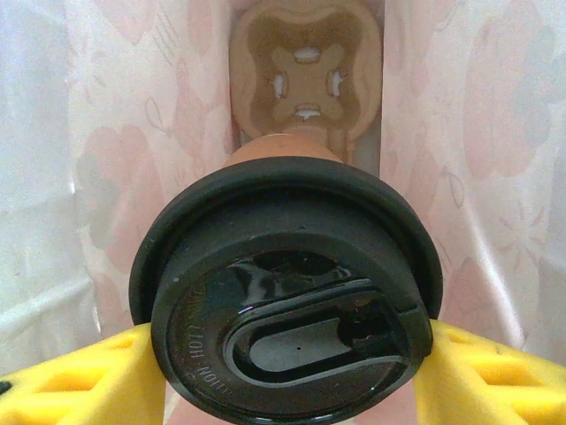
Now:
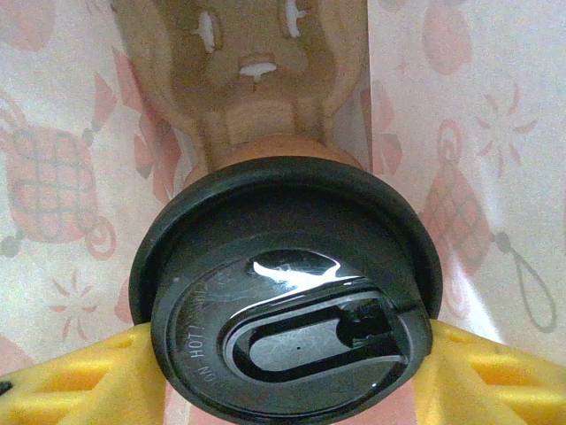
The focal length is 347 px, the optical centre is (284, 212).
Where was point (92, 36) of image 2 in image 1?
hidden
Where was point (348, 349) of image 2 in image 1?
moved
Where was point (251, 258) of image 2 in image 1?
moved
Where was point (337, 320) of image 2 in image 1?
moved
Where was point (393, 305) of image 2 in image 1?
moved
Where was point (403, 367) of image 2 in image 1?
on the gripper
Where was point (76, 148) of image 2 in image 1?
hidden
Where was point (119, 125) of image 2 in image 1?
hidden
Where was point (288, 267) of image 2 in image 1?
moved
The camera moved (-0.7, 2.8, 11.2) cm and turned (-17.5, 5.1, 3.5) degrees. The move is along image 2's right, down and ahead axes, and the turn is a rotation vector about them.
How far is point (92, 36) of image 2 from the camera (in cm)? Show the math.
Same point in image 1: hidden, so can't triangulate
Estimated depth ~ 12.7 cm
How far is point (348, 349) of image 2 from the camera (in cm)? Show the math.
Same point in image 1: it moved, so can't triangulate
Estimated depth ~ 8.2 cm
